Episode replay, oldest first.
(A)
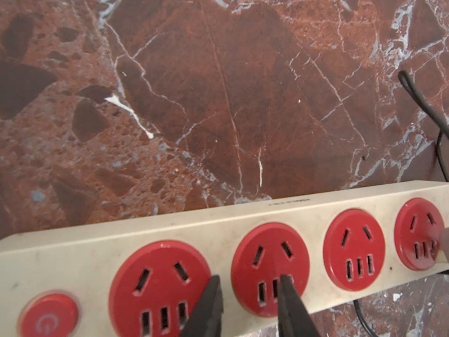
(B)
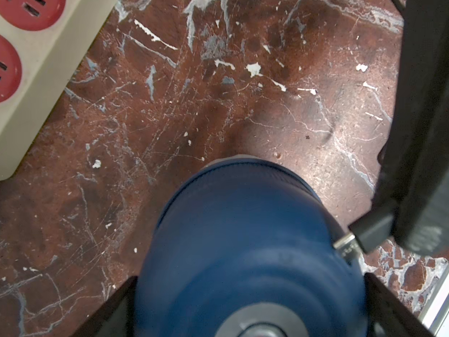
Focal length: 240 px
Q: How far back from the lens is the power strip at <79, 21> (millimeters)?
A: 144
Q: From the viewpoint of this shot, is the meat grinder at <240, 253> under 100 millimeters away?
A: yes
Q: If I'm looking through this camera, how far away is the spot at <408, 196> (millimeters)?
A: 65
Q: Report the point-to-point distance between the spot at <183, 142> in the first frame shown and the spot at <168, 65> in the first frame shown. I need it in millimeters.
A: 38
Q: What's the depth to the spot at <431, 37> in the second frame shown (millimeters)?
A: 56
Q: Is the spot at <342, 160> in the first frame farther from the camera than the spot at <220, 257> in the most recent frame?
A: yes
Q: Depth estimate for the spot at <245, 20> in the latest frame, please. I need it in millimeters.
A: 163
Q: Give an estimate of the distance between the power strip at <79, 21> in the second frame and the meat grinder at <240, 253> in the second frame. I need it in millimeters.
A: 154
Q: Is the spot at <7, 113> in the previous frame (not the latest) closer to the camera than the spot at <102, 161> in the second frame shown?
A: yes
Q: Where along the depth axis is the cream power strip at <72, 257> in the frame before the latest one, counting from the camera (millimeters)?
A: 90
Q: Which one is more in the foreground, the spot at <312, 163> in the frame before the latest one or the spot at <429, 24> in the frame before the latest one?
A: spot at <312, 163> in the frame before the latest one
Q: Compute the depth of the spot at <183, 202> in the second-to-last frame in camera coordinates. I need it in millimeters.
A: 128
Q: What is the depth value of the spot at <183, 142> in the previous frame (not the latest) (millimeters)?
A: 127
